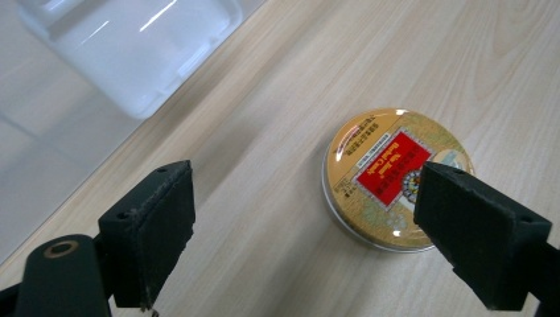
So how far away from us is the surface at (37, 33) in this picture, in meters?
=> Approx. 0.087 meters
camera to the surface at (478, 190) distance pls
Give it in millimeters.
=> Approx. 73 millimeters
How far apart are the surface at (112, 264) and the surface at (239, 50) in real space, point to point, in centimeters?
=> Approx. 16.2 centimeters
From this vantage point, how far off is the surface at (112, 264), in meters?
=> Approx. 0.063 meters
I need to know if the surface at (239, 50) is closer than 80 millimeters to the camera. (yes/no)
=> No
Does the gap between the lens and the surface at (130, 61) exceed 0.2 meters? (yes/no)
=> No
